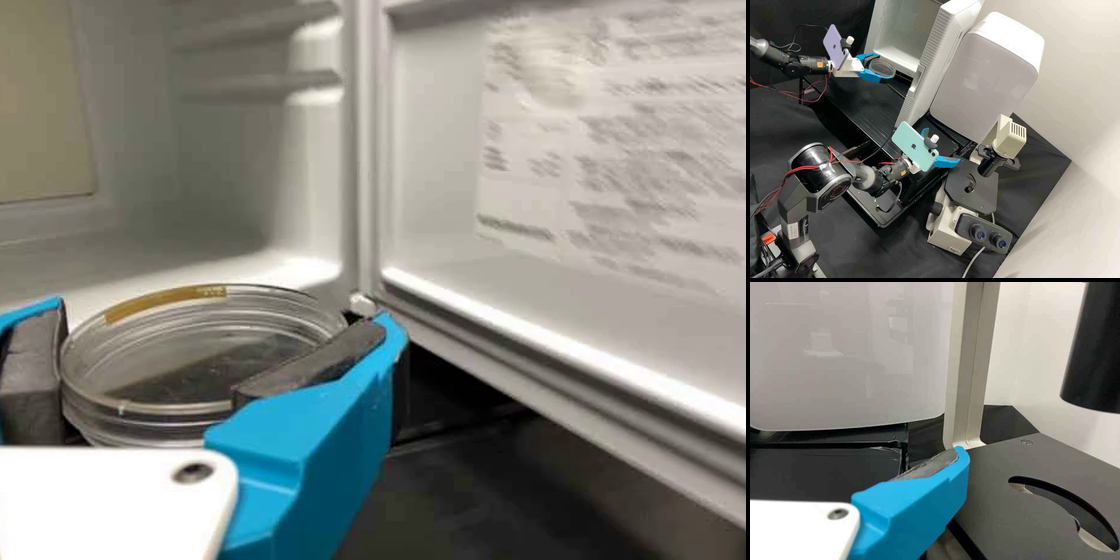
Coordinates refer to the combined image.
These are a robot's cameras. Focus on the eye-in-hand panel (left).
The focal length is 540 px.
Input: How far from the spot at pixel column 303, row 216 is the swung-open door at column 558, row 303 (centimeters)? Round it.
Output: They're about 24 centimeters apart.
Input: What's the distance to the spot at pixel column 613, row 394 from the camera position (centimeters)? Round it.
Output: That's 25 centimeters.
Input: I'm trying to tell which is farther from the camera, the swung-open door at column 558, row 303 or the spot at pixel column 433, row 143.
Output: The spot at pixel column 433, row 143.
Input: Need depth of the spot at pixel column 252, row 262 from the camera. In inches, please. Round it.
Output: The spot at pixel column 252, row 262 sits about 18 inches away.
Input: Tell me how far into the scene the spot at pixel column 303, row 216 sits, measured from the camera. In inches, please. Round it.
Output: It's 18 inches away.
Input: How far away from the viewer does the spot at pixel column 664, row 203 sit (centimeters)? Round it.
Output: 21 centimeters.
